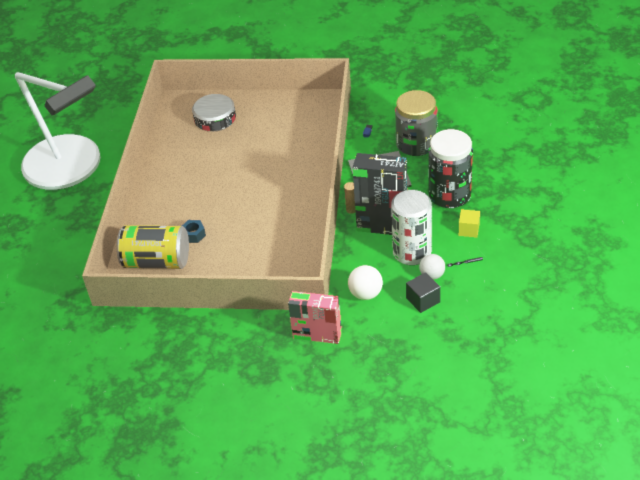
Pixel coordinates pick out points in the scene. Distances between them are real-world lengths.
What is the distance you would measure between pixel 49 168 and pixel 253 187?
403mm

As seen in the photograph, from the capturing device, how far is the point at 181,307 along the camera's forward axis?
175.3cm

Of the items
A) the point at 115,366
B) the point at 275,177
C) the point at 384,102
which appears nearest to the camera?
the point at 115,366

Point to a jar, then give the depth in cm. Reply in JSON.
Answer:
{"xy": [415, 122], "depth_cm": 191.6}

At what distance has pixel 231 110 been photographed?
6.765 ft

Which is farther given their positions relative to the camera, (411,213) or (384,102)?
(384,102)

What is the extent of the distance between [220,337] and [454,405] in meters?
0.398

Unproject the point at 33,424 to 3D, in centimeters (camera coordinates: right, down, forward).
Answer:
(-44.2, 28.5, 160.7)

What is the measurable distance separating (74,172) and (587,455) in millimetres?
1080

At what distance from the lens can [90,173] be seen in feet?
6.562

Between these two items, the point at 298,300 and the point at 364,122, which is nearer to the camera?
the point at 298,300

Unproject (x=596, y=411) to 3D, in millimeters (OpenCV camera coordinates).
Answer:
(411, 255, 1549)

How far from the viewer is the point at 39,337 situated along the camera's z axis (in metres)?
1.730

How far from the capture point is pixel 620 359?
1612 millimetres

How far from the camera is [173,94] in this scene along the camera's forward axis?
85.29 inches

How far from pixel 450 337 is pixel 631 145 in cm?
58.0

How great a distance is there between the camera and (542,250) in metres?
1.785

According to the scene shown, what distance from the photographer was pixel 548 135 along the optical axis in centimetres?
199.4
